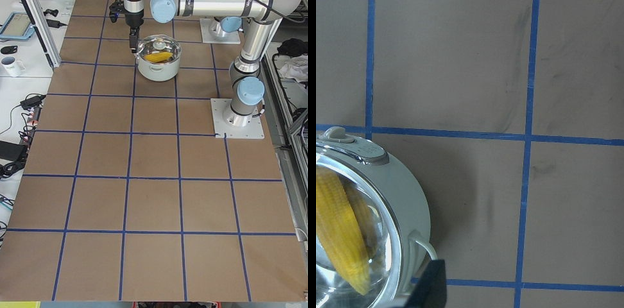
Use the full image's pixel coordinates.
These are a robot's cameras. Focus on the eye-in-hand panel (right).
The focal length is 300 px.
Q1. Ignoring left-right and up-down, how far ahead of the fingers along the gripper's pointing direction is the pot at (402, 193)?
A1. Approximately 0.216 meters.

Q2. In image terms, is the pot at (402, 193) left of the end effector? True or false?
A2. true

